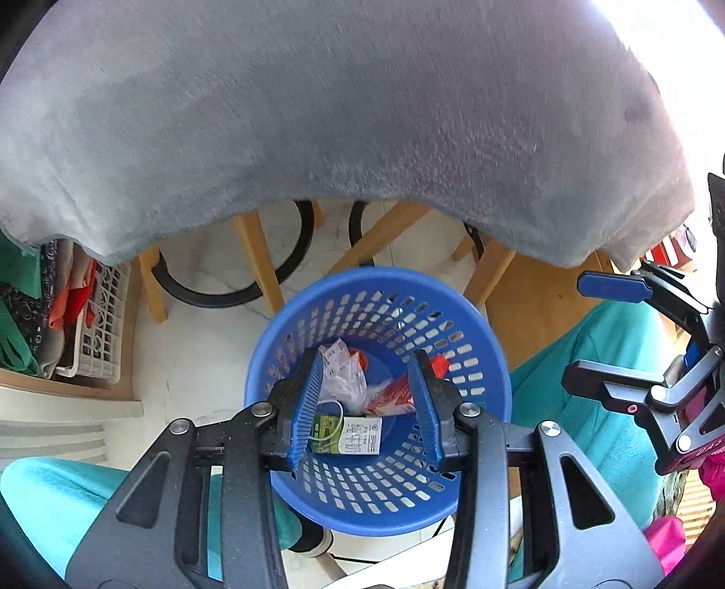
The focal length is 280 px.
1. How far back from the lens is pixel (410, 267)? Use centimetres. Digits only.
76.5
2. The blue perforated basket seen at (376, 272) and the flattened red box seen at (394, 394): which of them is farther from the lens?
flattened red box
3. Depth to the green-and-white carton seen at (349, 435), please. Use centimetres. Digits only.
37.9
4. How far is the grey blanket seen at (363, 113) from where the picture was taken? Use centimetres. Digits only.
12.4
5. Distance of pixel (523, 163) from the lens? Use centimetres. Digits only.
15.6
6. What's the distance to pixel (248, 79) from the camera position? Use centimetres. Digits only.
8.9
